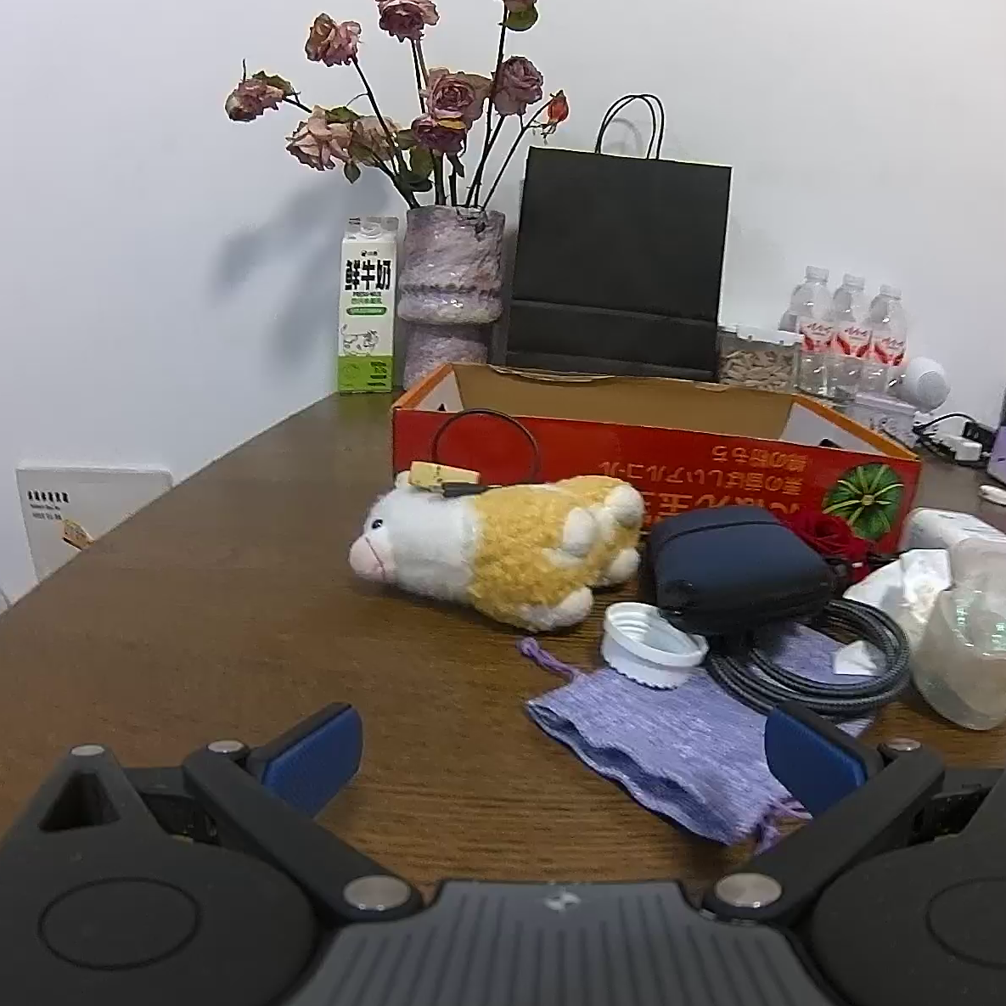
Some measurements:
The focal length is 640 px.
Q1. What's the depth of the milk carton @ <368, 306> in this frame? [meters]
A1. approximately 0.738 m

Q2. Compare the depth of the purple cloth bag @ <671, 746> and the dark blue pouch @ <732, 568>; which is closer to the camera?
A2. the purple cloth bag

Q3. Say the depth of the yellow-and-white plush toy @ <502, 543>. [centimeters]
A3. approximately 25.2 cm

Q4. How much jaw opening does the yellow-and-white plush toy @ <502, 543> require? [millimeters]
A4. approximately 57 mm

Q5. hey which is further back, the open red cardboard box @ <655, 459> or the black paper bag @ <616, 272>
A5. the black paper bag

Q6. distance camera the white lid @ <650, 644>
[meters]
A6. approximately 0.232 m

